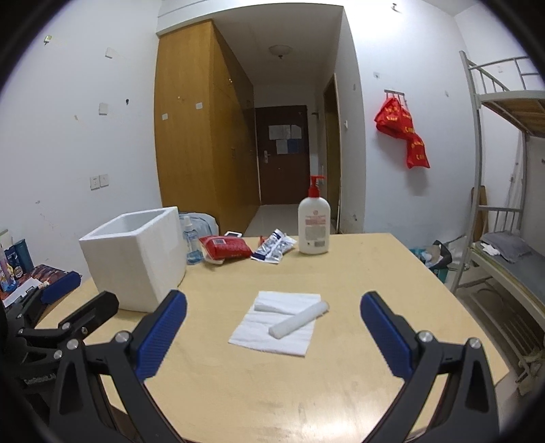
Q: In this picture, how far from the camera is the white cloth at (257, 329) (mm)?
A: 301
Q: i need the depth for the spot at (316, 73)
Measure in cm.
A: 282.6
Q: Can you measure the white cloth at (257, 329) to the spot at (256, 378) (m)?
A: 0.090
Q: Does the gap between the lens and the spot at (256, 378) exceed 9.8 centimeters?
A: Yes
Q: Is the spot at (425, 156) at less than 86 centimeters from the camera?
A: No
